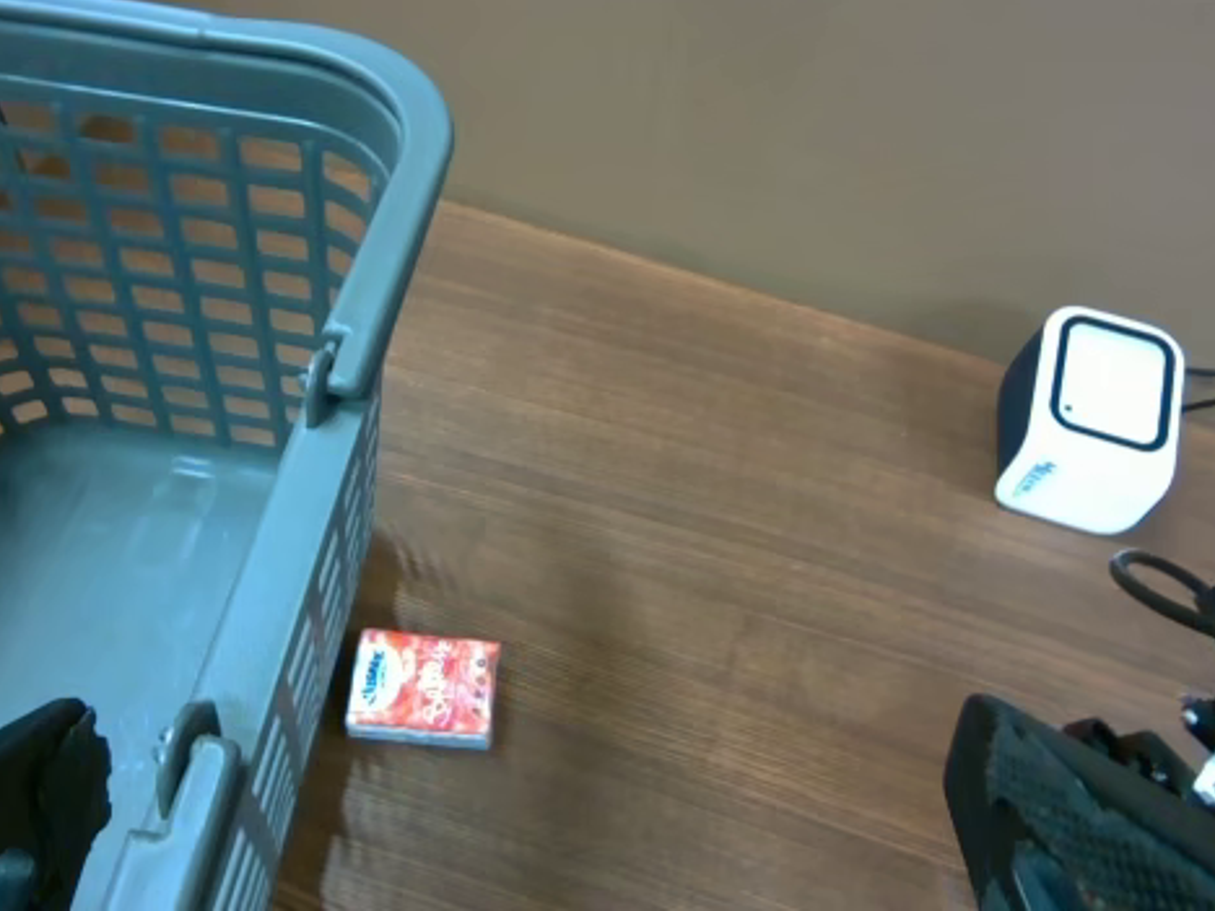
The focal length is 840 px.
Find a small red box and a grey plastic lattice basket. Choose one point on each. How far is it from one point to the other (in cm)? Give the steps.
Small red box: at (427, 676), depth: about 43.0 cm
Grey plastic lattice basket: at (68, 198), depth: about 37.2 cm
Gap in the image plane: about 27.5 cm
Depth gap = 43.0 - 37.2 = 5.8 cm
Distance = sqrt(gap in the image plane^2 + depth gap^2) = sqrt(27.5^2 + 5.8^2) = 28.1 cm
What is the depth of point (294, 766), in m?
0.345
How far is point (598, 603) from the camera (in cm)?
49.6
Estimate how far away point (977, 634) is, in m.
0.503
